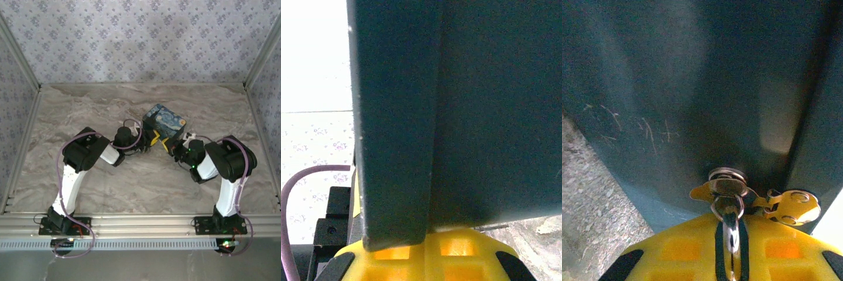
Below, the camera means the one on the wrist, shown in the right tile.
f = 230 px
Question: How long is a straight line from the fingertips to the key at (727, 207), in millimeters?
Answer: 26 millimeters.

